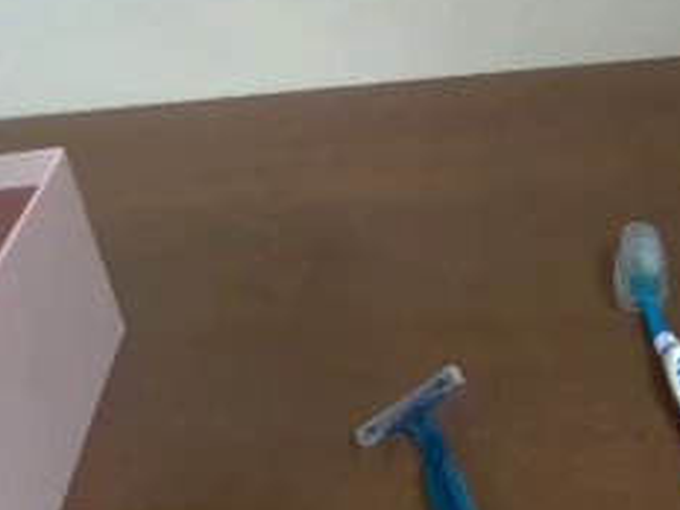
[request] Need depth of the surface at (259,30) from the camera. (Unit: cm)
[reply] 62.5cm
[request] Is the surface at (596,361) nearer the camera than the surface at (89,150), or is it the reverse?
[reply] The surface at (596,361)
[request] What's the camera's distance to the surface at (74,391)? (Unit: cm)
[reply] 37.8cm
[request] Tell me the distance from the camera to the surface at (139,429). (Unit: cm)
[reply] 38.2cm
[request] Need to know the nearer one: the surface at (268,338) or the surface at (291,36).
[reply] The surface at (268,338)
